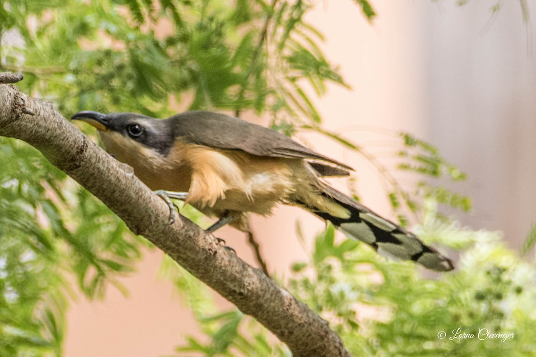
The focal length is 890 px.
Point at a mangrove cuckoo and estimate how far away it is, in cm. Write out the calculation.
Position in the image: (246, 176)
Endpoints: (75, 114), (450, 263)
Size in the image = sqrt((450 - 75)**2 + (263 - 114)**2) = 404 px
Actual size ~ 29.0 cm
Depth = focal length * actual size / size in the image = 890 * 29.0 / 404 = 63.9 cm
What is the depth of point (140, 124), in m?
0.61
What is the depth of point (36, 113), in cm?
48.3
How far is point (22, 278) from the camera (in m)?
0.64
